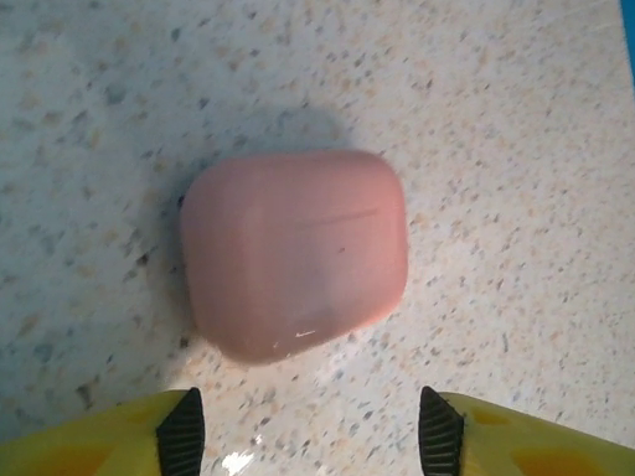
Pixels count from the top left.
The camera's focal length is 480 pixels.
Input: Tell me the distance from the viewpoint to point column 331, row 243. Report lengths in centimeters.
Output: 10.4
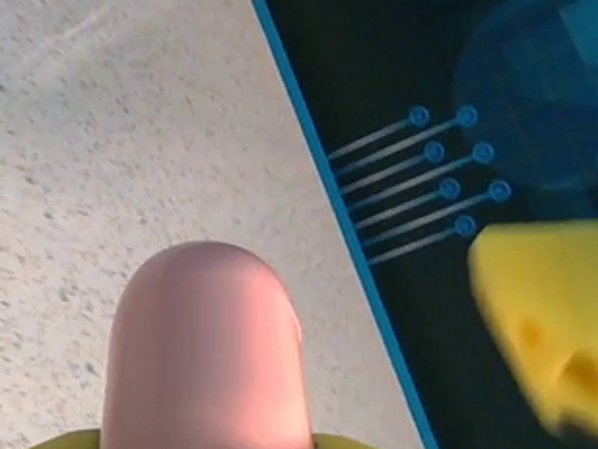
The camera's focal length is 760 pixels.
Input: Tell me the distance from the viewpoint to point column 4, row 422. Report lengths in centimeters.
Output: 25.4
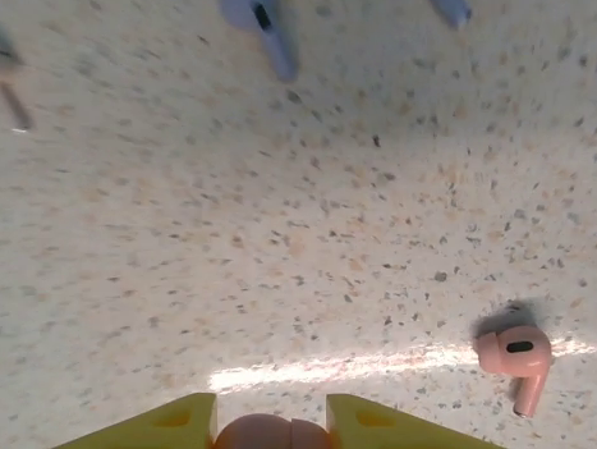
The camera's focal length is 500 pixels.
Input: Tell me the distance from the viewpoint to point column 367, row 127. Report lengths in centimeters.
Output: 15.7
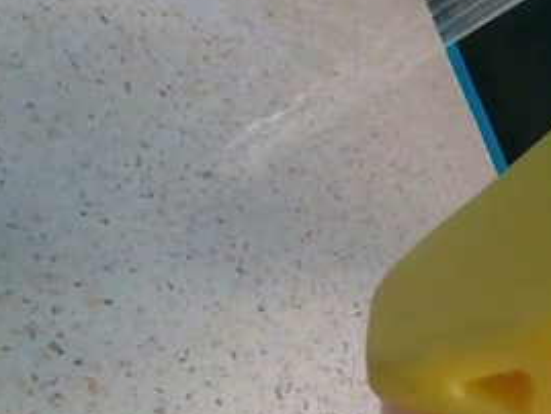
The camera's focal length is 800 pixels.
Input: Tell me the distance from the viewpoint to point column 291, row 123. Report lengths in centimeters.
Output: 42.6
